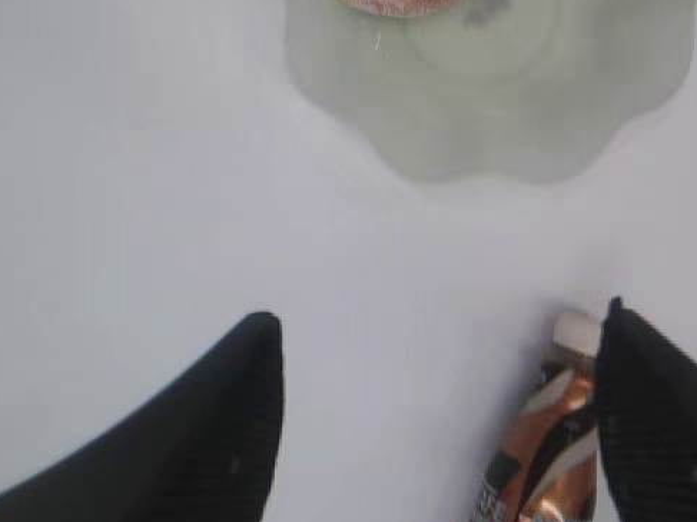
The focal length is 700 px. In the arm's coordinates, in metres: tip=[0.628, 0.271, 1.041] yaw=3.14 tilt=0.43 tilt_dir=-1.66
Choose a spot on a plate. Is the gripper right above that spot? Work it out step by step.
Plate: at (514, 83)
Where the gripper would land: (414, 261)
Gap right in the image ~ 0.055 m
Gap up in the image ~ 0.101 m
Image right, in the arm's axes = (cos(yaw), sin(yaw)) = (cos(3.14), sin(3.14)) = (-1.000, 0.002)
Image up, in the arm's axes = (-sin(yaw), cos(yaw)) = (-0.002, -1.000)
Move = gap right * image right + gap up * image up = 0.055 * (-1.000, 0.002) + 0.101 * (-0.002, -1.000) = (-0.055, -0.101) m
Target = tip + move = (0.628, 0.271) + (-0.055, -0.101) = (0.573, 0.170) m
Distance to move = sqrt((-0.055)**2 + (-0.101)**2) = 0.115 m
Lined up (within 0.02 m)? 0.115 >= 0.02, so no
